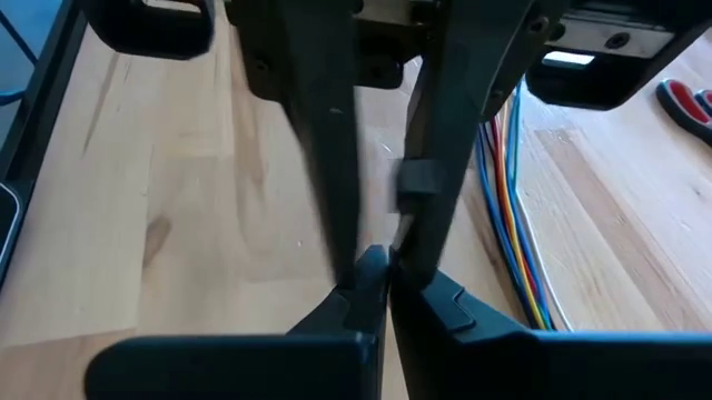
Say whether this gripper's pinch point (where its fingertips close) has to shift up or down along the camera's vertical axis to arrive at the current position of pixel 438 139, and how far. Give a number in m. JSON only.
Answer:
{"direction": "up", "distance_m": 0.031}

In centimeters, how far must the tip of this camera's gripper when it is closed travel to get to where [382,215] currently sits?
10.0

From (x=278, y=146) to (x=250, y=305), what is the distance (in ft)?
0.330

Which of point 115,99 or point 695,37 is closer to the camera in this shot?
point 695,37

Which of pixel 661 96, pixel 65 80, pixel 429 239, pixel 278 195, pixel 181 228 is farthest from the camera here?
pixel 661 96

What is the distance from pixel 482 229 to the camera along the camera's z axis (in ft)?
0.705

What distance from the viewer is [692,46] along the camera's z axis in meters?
0.423

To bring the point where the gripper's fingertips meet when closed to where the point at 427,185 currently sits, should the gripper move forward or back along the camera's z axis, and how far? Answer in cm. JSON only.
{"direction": "back", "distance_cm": 4.0}

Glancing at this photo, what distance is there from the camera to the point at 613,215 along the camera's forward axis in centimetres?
24.1

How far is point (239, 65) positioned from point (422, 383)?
0.829 ft

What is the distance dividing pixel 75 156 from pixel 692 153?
44.7cm

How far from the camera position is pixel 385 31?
11.5 cm

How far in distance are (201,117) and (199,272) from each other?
106mm

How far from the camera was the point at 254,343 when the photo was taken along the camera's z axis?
0.035 meters

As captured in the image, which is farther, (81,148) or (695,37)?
(81,148)

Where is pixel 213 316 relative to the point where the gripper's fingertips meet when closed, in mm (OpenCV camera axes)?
(-75, 33, 51)

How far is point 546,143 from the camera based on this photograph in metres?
0.272

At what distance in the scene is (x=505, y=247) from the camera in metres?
0.208

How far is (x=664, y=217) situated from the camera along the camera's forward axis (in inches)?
9.79

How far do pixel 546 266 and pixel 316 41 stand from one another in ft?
0.630

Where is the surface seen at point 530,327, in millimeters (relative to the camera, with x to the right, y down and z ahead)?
(90, 65, 185)

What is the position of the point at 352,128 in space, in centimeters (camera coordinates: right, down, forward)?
(-0.1, -1.4, 7.2)

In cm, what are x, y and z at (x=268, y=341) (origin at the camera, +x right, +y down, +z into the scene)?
(-0.9, 1.4, 3.5)

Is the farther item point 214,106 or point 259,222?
point 214,106

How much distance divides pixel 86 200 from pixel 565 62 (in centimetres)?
22.5

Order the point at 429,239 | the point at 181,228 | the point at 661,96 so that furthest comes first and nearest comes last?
the point at 661,96, the point at 181,228, the point at 429,239

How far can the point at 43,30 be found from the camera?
0.247m
